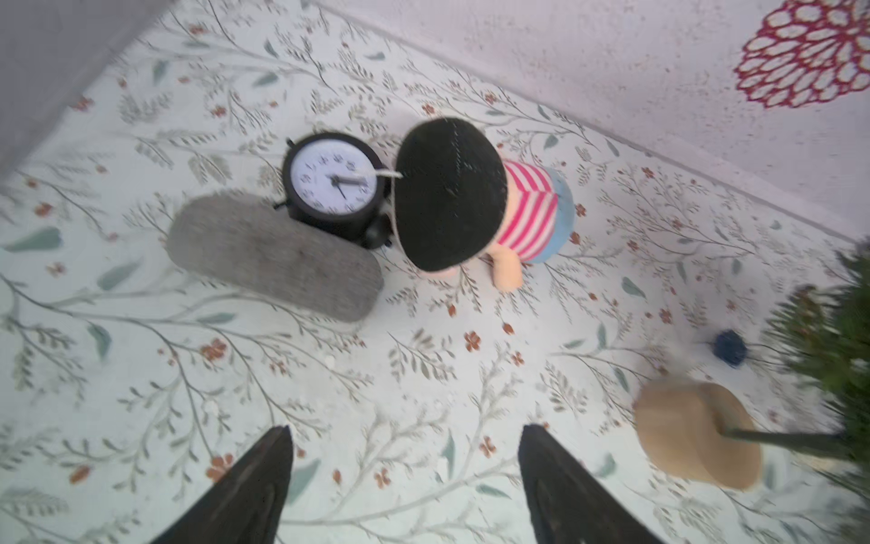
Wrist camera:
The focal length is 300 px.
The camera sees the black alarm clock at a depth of 25.7 centimetres.
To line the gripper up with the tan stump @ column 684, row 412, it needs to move 21.9 centimetres to the right.
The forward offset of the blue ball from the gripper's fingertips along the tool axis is 18.9 centimetres.
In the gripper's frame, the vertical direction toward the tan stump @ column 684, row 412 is down.
